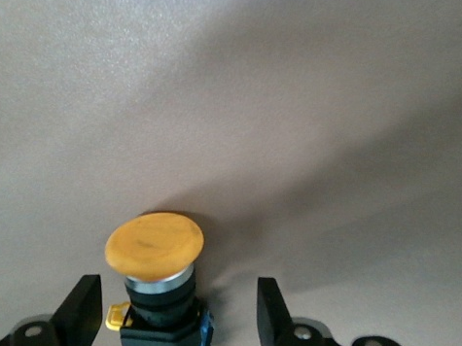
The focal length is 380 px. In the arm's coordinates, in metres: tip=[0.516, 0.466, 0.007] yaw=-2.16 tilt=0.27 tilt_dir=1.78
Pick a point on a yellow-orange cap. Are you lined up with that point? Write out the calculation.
Yellow-orange cap: pixel (153, 246)
Spot straight below the gripper: (181, 294)
Offset right in the image ~ -0.007 m
Offset up in the image ~ 0.030 m
Image right, in the arm's axes = (cos(yaw), sin(yaw)) = (cos(-2.16), sin(-2.16)) = (-0.556, -0.831)
Image up, in the arm's axes = (-sin(yaw), cos(yaw)) = (0.831, -0.556)
Move = offset right * image right + offset up * image up = -0.007 * (-0.556, -0.831) + 0.030 * (0.831, -0.556) = (0.029, -0.011) m
Target = tip + move = (0.516, 0.466) + (0.029, -0.011) = (0.545, 0.455) m
Distance to move = sqrt(0.029**2 + (-0.011)**2) = 0.031 m
Lined up (within 0.02 m)? 0.031 >= 0.02, so no
